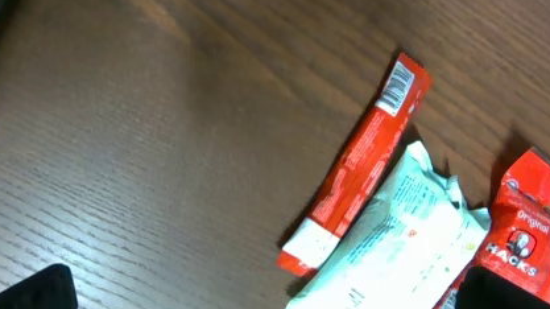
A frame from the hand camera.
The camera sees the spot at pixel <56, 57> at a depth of nine inches.
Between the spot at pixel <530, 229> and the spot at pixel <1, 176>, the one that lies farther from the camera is the spot at pixel <530, 229>.
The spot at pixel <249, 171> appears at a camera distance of ten inches.
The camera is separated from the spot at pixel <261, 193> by eleven inches.
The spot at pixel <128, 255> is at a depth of ten inches.
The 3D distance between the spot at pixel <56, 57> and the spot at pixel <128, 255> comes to five inches.
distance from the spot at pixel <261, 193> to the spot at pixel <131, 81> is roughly four inches
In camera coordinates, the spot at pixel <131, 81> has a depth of ten inches.
